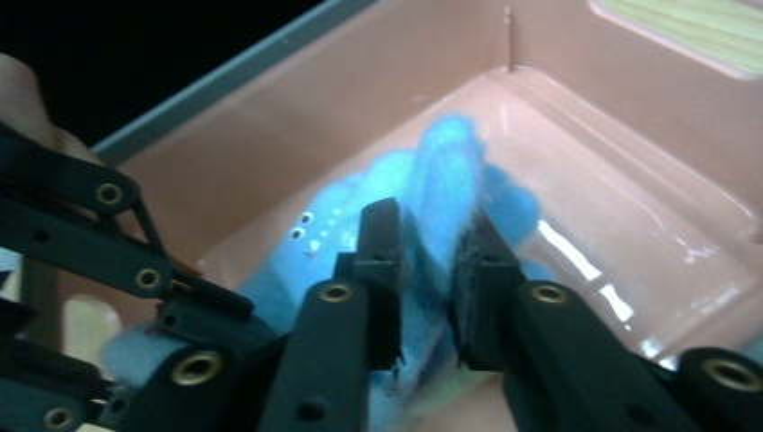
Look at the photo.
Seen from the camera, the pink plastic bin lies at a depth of 18.4 centimeters.
